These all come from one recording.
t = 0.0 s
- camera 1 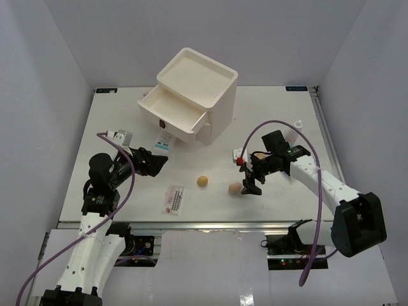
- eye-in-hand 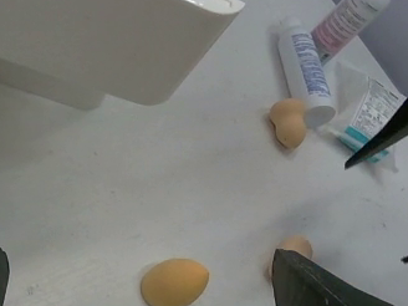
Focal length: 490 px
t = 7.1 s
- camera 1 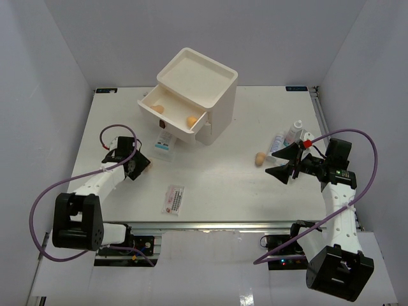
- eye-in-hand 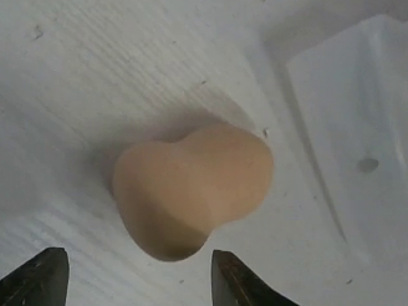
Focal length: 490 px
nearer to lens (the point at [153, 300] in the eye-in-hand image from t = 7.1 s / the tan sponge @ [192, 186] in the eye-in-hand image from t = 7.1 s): the tan sponge @ [192, 186] in the eye-in-hand image from t = 7.1 s
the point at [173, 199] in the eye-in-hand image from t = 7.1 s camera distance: 0.141 m
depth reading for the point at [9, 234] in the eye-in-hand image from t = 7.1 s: 0.157 m
